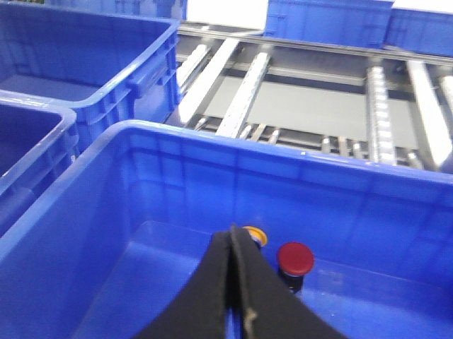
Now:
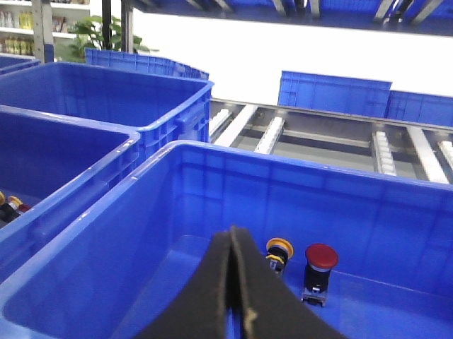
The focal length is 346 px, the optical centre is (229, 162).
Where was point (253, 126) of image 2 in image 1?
[235, 64]
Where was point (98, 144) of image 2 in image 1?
[29, 124]
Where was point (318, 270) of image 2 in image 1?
[290, 275]
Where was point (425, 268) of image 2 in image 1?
[413, 258]
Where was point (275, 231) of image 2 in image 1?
[246, 219]
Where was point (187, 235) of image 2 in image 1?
[151, 220]
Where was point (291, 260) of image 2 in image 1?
[265, 248]
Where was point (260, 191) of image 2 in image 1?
[226, 179]
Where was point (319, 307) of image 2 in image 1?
hidden
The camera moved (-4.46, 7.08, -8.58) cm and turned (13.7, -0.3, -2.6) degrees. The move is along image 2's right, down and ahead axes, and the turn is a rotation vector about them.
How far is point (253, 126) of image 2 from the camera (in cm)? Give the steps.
In image 1: (235, 64)
Lens distortion: small
Corrected for the turn = (235, 64) rotated by (-13.7, 0.3, 2.6) degrees = (239, 150)
Shift in y = 150 - 126 = 24 px
Pixels from centre = 150 - 162 = -12 px
Depth = (focal length * move down - pixels from centre * move ahead) / shift = (346 * 7.08 - (-12) * (-8.58)) / 24 = (2449.68 - 102.96) / 24 = 2346.72 / 24 = 97.8 cm
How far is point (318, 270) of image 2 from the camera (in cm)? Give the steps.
In image 1: (290, 275)
Lens distortion: small
Corrected for the turn = (290, 275) rotated by (-13.7, 0.3, 2.6) degrees = (291, 380)
Shift in y = 380 - 270 = 110 px
Pixels from centre = 380 - 162 = 218 px
Depth = (focal length * move down - pixels from centre * move ahead) / shift = (346 * 7.08 - 218 * (-8.58)) / 110 = (2449.68 - (-1870.44)) / 110 = 4320.12 / 110 = 39.3 cm
